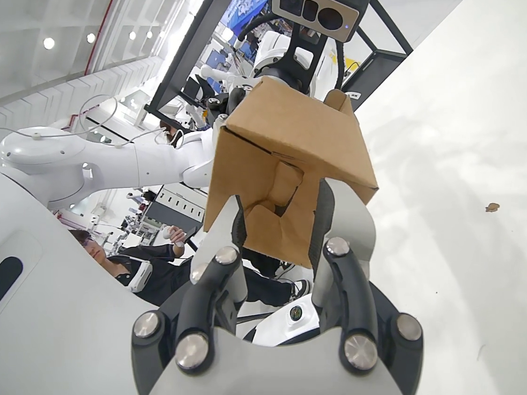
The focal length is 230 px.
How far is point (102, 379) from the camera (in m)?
0.273
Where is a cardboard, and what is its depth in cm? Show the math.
Pixel: (282, 141)
Edges: (214, 159), (377, 188)
Span in the image = √((377 - 214)² + (188 - 159)²) = 166 px
True span ≈ 8.5 cm
Depth = focal length × true span / span in the image = 230 × 8.5 / 166 = 11.8 cm
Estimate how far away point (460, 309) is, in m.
0.231
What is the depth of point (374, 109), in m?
0.517
